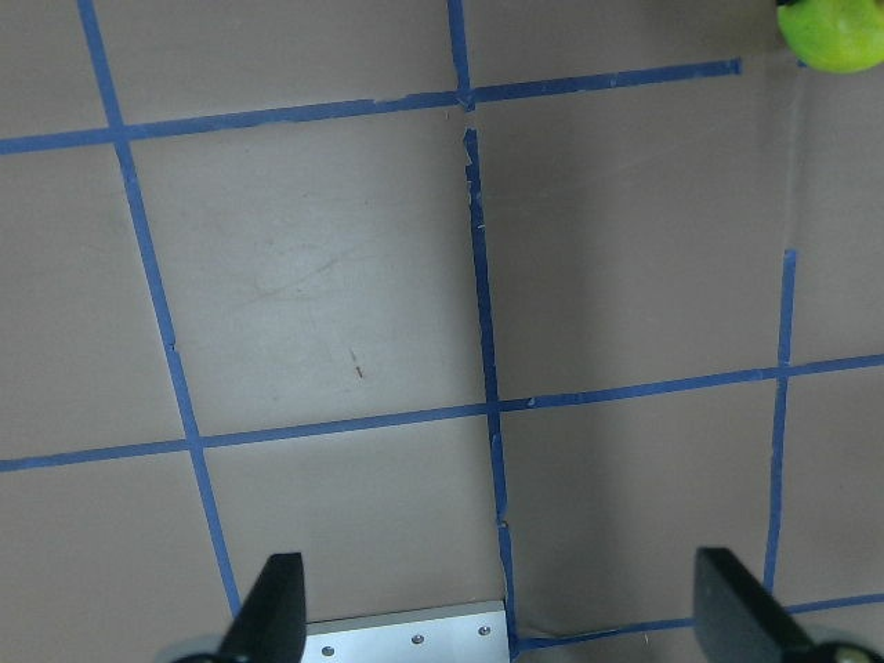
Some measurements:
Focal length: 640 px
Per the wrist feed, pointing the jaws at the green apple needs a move up.
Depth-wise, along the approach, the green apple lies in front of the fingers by 24.8 cm.
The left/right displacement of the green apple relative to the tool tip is 21.9 cm right.
